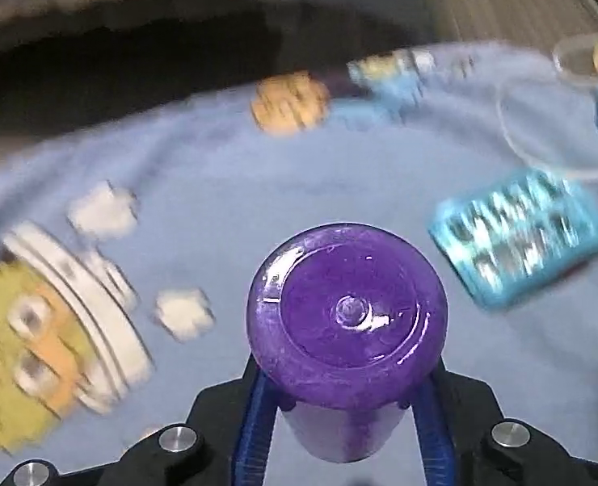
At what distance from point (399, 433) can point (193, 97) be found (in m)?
0.63

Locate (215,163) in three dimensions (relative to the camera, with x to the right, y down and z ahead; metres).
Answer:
(-0.054, -0.050, 0.313)

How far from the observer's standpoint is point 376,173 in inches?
11.89

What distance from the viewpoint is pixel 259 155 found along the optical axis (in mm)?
316

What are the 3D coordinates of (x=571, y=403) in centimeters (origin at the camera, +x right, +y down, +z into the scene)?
(13.0, 8.0, 20.6)

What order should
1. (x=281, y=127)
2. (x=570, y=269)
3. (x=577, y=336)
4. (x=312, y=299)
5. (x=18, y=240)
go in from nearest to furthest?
(x=312, y=299)
(x=577, y=336)
(x=570, y=269)
(x=18, y=240)
(x=281, y=127)

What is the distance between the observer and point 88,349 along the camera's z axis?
242 mm

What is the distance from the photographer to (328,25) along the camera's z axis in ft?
2.00

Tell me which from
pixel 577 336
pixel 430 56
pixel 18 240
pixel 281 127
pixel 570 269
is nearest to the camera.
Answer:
pixel 577 336

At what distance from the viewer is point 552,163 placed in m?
0.29

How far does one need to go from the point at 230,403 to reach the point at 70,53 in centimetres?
92.3

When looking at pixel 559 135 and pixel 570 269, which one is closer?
pixel 570 269

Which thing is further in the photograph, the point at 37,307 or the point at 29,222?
the point at 29,222

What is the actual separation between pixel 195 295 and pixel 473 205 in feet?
0.54

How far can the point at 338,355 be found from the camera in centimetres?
8.5

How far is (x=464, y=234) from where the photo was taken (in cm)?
26.3

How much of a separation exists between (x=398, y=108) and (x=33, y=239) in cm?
25.8

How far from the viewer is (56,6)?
0.57 m

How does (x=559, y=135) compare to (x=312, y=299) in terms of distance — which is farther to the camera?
(x=559, y=135)

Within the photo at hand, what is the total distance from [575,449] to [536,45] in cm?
82.2

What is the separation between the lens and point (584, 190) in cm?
27.3

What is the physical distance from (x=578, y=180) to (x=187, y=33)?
74.2cm

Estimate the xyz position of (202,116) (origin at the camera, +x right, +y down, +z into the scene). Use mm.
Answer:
(-68, -87, 334)
